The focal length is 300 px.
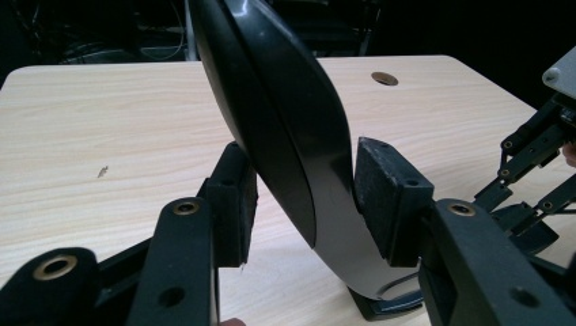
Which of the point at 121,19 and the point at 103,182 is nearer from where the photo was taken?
the point at 103,182

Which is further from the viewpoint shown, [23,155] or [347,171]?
[23,155]

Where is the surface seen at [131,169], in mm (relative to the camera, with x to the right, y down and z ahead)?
(-157, 6, 294)

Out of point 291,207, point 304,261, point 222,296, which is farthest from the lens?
point 304,261

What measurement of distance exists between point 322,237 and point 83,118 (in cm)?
34.7

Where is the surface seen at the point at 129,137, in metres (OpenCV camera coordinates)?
(-0.175, -0.028, 0.324)

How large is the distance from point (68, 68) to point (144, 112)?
0.147 meters

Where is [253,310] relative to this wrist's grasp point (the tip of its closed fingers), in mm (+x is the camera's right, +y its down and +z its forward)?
(-36, 107, 106)

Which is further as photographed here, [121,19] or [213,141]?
[121,19]

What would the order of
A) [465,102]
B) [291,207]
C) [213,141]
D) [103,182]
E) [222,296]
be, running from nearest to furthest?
[291,207]
[222,296]
[103,182]
[213,141]
[465,102]

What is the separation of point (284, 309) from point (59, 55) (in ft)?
5.949

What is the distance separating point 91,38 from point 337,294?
188.6 cm

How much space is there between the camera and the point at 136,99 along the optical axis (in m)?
0.373

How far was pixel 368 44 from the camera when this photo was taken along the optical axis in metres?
1.545

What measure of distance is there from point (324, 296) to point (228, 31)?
22.1 centimetres

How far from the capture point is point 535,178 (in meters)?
0.389

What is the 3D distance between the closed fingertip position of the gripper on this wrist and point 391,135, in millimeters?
326

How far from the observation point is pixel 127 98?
373 mm

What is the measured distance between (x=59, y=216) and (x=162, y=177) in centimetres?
8.8

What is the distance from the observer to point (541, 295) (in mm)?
49

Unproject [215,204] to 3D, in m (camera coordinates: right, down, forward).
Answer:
(-0.019, 0.011, 0.077)

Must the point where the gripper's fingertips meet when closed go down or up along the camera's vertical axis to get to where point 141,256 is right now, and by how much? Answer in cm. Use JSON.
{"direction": "down", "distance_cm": 2.0}

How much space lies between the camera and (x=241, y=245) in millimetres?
83

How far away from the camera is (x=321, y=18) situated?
133.6cm

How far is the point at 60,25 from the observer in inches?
61.76

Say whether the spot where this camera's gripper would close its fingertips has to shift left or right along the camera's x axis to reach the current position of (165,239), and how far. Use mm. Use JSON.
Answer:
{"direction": "left", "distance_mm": 36}

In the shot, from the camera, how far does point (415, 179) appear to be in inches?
3.09
